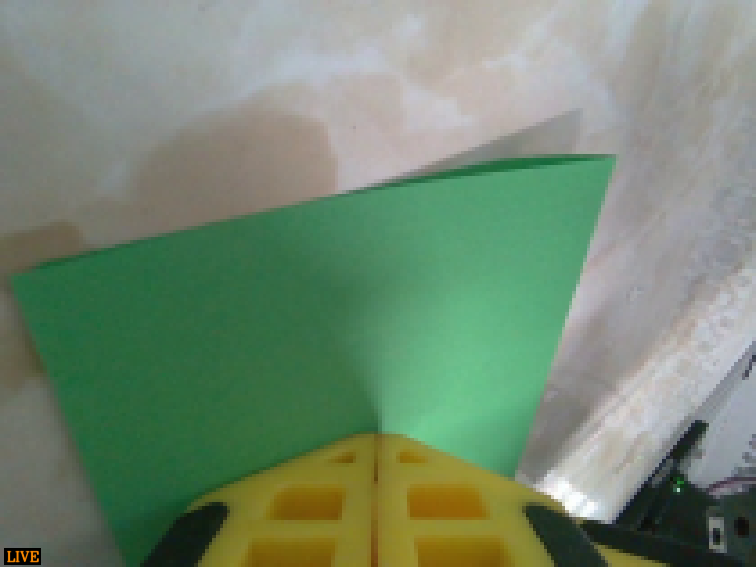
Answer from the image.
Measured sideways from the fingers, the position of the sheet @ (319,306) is 0.8 cm to the left.
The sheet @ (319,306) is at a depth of 6.6 cm.
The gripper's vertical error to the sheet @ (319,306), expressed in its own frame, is 4.0 cm up.
